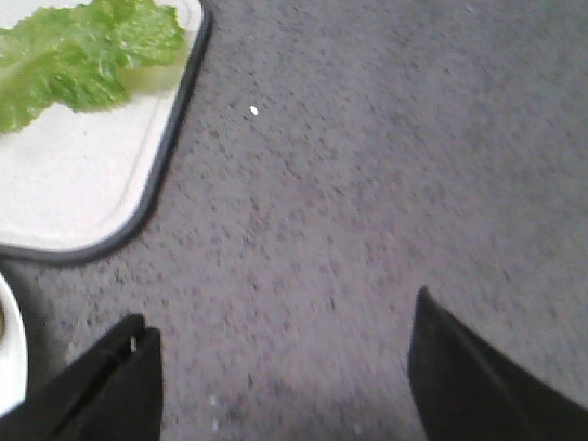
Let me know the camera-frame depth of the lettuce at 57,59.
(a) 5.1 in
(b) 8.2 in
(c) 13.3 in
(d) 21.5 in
c
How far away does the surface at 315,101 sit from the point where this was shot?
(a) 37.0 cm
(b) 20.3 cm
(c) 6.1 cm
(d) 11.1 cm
a
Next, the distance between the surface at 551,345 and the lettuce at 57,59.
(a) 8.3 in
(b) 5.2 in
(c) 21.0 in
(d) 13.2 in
d
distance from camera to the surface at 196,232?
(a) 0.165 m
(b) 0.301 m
b
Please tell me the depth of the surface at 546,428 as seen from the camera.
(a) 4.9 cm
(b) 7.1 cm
b
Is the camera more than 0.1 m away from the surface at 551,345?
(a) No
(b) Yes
b
